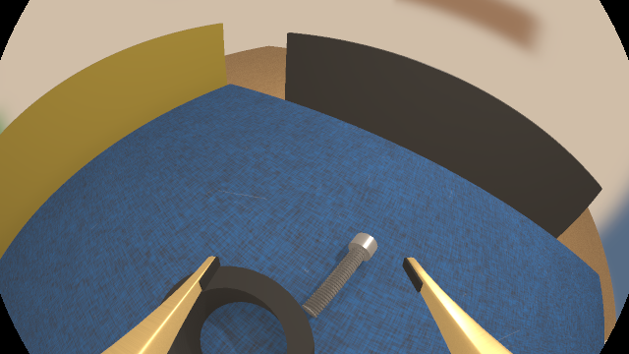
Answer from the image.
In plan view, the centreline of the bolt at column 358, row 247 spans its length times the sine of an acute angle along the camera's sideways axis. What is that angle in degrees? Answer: 35°
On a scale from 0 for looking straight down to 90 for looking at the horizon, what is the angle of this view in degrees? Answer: 46°
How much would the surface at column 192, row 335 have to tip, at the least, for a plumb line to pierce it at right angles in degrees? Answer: 90°
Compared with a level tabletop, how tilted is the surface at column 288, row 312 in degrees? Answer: 0°
